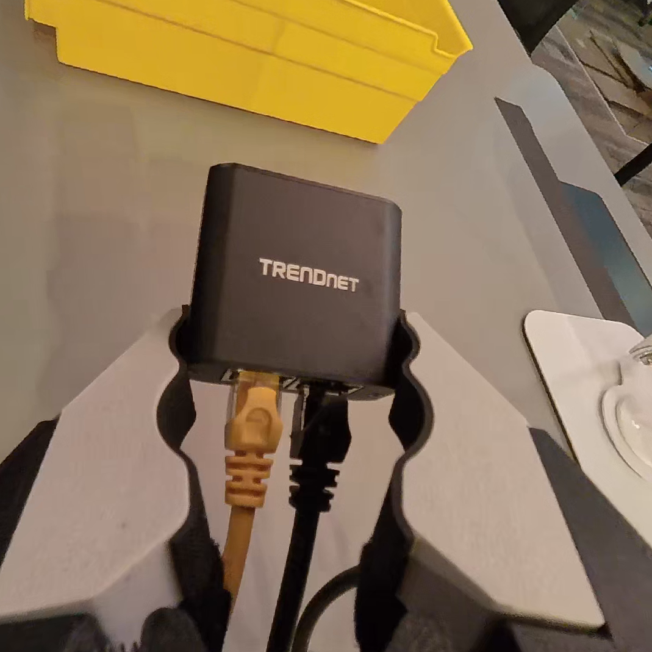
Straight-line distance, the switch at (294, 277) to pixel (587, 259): 0.506 m.
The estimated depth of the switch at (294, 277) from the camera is 0.117 m.
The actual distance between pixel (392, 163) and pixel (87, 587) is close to 0.448 m.
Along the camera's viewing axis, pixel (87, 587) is 0.059 m out.
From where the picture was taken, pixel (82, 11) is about 0.302 m away.
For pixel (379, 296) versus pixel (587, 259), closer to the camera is pixel (379, 296).
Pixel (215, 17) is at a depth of 0.324 m.
